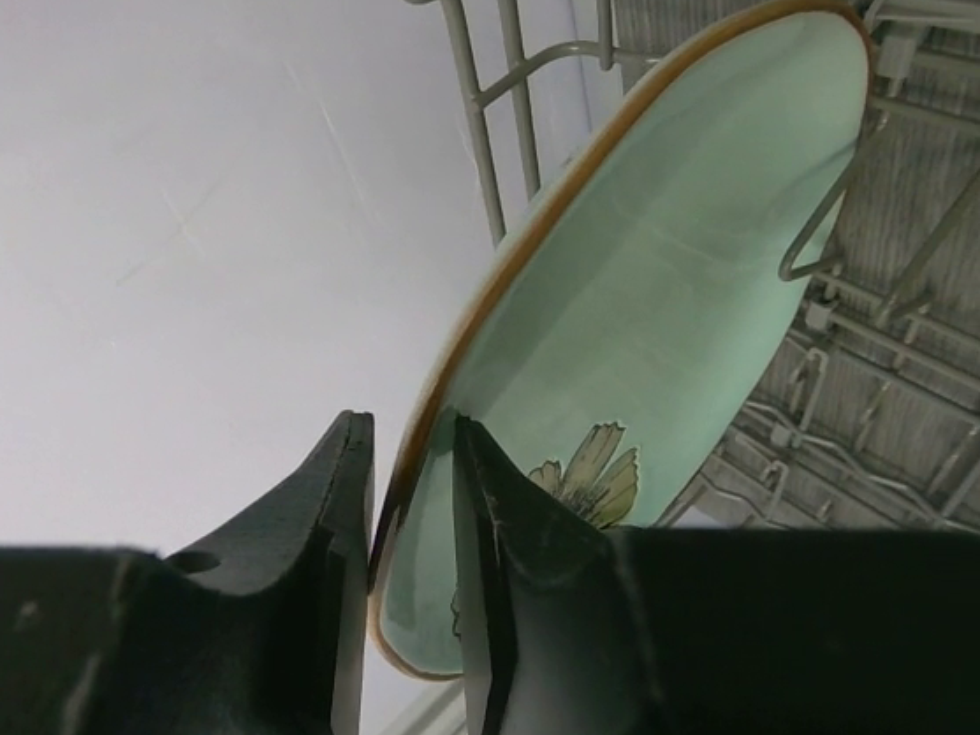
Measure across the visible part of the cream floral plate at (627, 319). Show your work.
Actual size ≈ 17.2 cm
Edge pixels: (396, 663), (838, 0)
Size in pixels = √((838 − 396)² + (663 − 0)²) = 797 px
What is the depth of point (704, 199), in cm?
15.8
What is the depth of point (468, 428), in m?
0.127
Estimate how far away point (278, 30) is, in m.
0.218
